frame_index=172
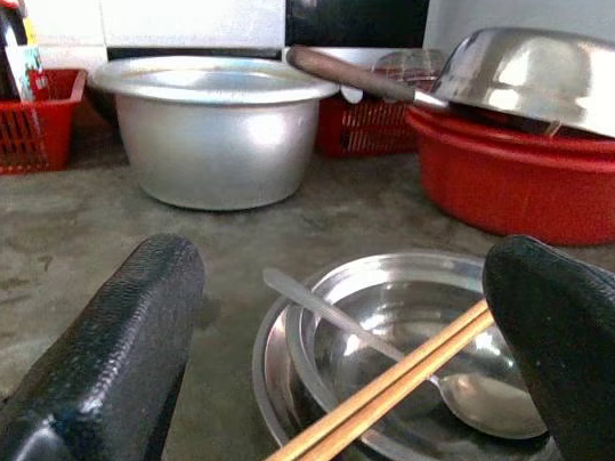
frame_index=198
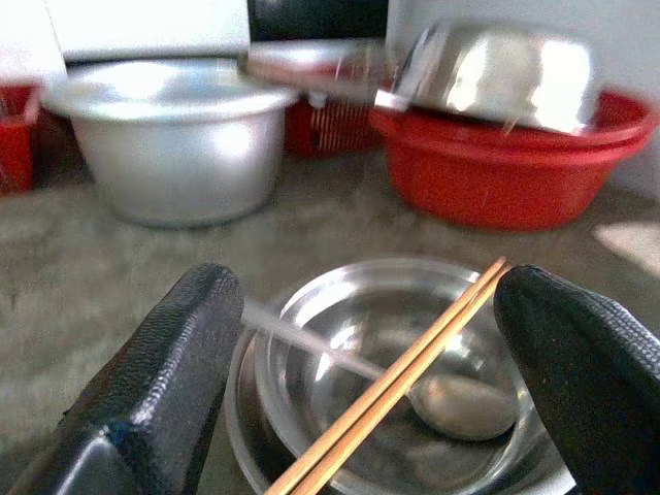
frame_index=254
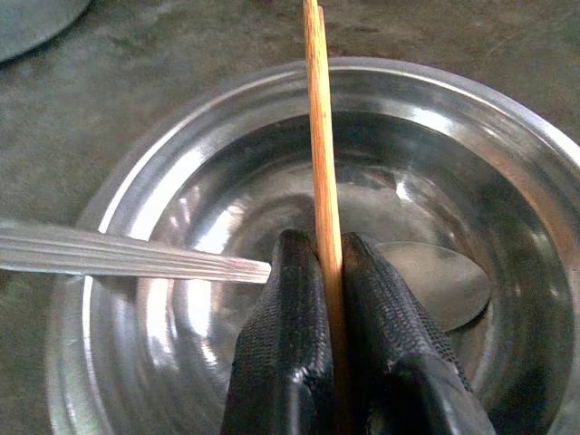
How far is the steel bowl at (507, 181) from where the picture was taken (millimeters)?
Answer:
130 mm
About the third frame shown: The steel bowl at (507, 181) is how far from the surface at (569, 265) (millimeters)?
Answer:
34 mm
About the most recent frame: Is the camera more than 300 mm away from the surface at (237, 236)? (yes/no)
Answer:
no
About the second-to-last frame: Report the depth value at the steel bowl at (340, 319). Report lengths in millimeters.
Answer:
251 mm
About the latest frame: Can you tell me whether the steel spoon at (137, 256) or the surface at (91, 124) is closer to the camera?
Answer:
the steel spoon at (137, 256)
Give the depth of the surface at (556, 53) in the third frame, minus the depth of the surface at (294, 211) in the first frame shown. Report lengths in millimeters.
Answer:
-242 mm
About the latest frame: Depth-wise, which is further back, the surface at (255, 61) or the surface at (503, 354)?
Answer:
the surface at (255, 61)
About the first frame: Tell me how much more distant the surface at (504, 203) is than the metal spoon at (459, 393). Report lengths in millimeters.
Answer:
169 mm
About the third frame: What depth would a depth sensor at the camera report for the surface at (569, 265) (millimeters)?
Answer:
110 mm
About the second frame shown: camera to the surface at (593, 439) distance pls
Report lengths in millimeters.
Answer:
69 mm
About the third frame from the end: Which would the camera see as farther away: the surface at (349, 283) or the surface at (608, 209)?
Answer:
the surface at (608, 209)
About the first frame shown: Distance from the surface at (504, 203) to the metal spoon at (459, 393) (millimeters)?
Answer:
222 mm
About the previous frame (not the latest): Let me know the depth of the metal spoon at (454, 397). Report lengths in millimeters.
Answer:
219 mm
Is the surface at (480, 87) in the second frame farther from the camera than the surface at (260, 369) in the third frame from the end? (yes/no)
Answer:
yes
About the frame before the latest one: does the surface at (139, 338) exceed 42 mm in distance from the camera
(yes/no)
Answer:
yes
